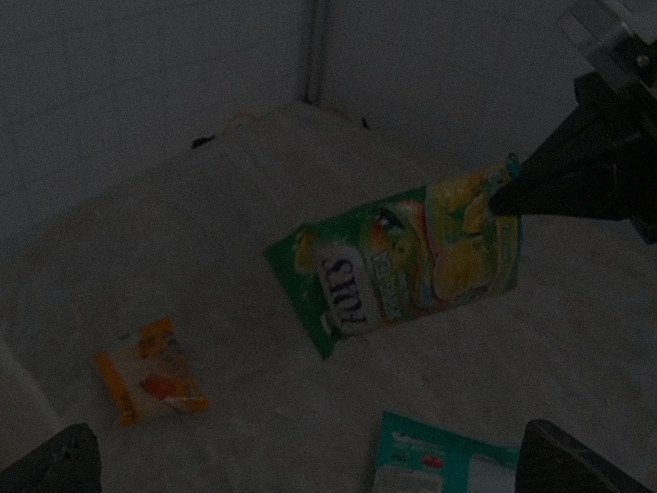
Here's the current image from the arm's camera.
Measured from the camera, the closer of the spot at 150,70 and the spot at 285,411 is the spot at 285,411.
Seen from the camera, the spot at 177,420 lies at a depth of 47.9 cm.
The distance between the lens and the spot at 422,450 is 46.0 cm.
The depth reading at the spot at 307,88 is 101.0 cm.
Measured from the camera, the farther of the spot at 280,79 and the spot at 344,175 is the spot at 280,79.
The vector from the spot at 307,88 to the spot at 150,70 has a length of 34.0 cm.
